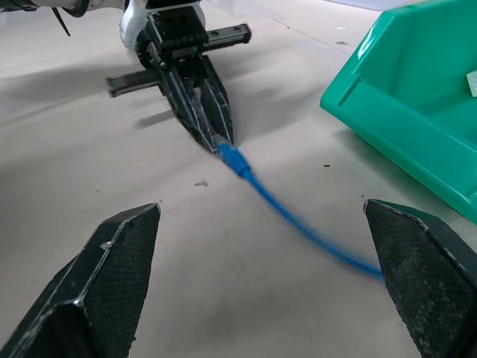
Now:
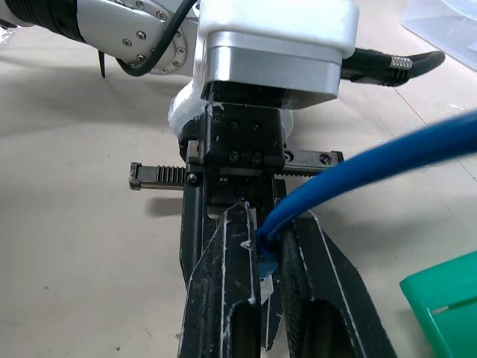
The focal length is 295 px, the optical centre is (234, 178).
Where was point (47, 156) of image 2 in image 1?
[56, 135]
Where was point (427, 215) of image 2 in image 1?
hidden
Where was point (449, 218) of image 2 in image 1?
hidden
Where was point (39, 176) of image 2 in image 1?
[56, 146]
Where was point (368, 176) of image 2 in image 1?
on the gripper
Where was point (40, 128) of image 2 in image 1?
[42, 123]
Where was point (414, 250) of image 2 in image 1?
hidden
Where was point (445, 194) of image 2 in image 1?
hidden
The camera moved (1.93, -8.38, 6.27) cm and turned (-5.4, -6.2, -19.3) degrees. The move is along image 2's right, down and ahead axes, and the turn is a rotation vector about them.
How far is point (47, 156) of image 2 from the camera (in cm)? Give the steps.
Same point in image 1: (56, 135)
Lens distortion: small
Without the rotation = (56, 135) rotated by (5.4, 6.2, 19.3) degrees = (120, 60)
Parallax in y = 60 - 156 = -96 px
Pixels from centre = 60 - 178 = -118 px
Depth = (focal length × move down - pixels from centre × move ahead) / parallax = (295 × (-8.38) - (-118) × 6.27) / (-96) = (-2472.1 - (-739.86)) / (-96) = -1732.24 / (-96) = 18.0 cm
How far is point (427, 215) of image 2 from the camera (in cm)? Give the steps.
Same point in image 1: hidden, so can't triangulate
Estimated depth ≈ 17.5 cm
